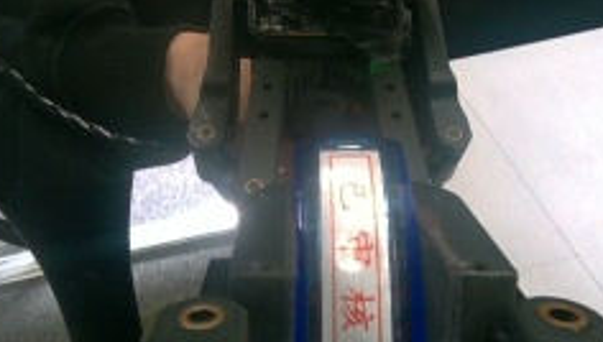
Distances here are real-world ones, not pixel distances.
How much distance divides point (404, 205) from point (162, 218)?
1.451 meters

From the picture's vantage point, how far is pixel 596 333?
0.221 ft

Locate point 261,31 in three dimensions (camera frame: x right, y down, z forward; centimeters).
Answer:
(-1.2, -4.1, 16.8)

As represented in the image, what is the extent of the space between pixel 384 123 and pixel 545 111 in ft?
1.054

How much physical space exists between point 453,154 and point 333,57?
4.7 cm

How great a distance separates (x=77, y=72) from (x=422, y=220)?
257mm

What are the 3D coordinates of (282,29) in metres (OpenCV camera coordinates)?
(-0.006, -0.042, 0.167)

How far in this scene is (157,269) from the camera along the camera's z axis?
1342mm

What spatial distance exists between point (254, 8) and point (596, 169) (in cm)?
29.8

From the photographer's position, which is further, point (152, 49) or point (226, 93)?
point (152, 49)

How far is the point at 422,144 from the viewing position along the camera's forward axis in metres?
0.163

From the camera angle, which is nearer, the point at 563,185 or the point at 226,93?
the point at 226,93

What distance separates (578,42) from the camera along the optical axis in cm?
50.1

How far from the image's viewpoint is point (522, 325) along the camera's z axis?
69 millimetres

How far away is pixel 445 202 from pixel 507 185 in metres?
0.303

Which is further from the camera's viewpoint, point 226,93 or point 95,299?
point 95,299

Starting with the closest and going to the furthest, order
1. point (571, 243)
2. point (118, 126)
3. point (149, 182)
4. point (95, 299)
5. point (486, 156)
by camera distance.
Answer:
1. point (118, 126)
2. point (571, 243)
3. point (486, 156)
4. point (95, 299)
5. point (149, 182)

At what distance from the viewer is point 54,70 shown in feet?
0.986

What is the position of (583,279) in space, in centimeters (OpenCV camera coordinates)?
(15.7, 6.1, 30.7)

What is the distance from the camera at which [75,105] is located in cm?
30.7

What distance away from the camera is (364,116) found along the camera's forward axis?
0.578ft

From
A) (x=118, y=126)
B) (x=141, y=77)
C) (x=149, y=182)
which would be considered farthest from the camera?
(x=149, y=182)

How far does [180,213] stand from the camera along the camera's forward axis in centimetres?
149.2
